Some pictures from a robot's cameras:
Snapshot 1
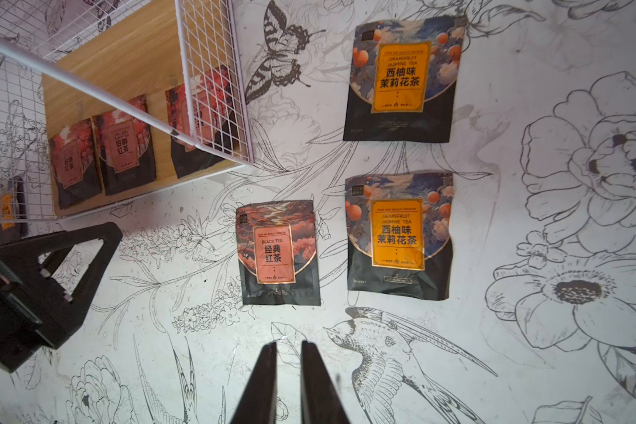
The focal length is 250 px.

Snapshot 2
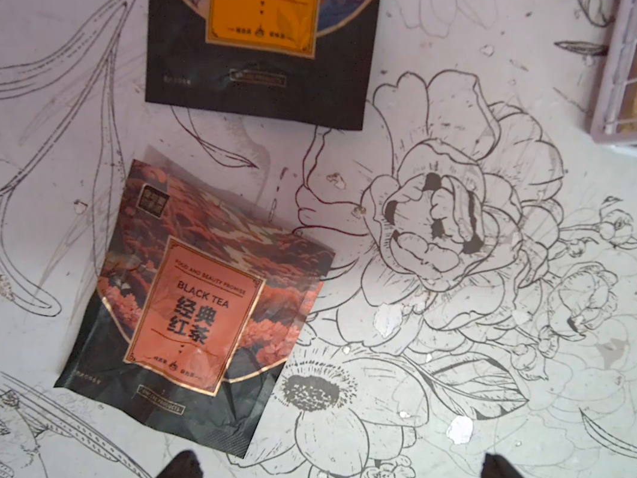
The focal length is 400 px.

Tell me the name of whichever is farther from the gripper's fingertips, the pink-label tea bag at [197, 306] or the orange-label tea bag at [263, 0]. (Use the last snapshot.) orange-label tea bag
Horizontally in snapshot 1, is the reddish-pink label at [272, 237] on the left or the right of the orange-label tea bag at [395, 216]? left
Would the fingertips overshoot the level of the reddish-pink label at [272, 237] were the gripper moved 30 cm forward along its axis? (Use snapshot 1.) Yep.
